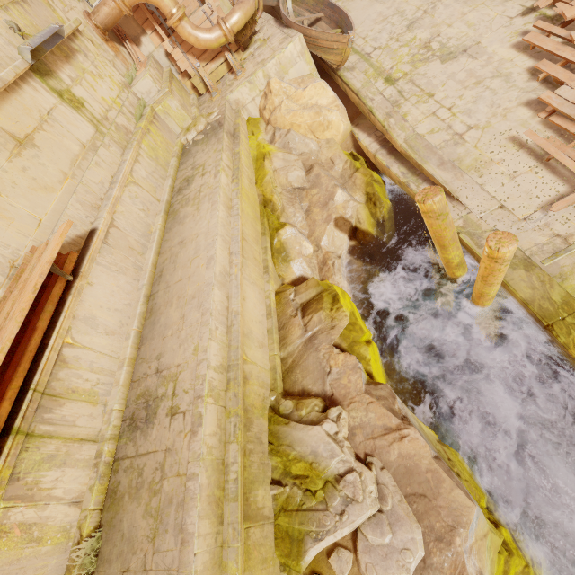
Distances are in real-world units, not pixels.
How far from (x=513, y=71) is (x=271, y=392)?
8565 millimetres

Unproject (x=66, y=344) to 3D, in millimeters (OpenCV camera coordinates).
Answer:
(-3135, 808, 4070)

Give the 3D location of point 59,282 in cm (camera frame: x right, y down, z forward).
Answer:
(-326, -7, 412)

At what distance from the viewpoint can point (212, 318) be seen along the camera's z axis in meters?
4.35

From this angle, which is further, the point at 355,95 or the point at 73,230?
the point at 355,95

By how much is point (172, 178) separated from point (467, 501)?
28.0ft

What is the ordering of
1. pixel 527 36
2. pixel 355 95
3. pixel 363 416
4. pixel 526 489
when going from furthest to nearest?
pixel 355 95 > pixel 527 36 > pixel 526 489 > pixel 363 416

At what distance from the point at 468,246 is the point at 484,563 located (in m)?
4.71

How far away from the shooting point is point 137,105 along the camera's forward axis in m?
8.00

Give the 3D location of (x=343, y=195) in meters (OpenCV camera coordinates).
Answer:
(1.44, -2.36, 7.36)

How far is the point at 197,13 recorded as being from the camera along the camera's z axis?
8852 mm

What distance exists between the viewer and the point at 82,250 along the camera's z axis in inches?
194

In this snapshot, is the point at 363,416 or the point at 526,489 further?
the point at 526,489

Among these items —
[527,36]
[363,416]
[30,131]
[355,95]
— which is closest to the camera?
[363,416]

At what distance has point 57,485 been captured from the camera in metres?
3.43

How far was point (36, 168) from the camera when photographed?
4.88 meters

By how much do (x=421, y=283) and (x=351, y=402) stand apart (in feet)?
12.2

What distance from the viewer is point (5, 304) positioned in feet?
12.2

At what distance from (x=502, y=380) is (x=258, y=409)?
4443 millimetres

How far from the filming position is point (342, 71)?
8.80 metres

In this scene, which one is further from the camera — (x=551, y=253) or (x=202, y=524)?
(x=551, y=253)

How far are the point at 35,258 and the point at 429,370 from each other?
22.8 feet

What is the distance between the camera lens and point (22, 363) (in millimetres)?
3412
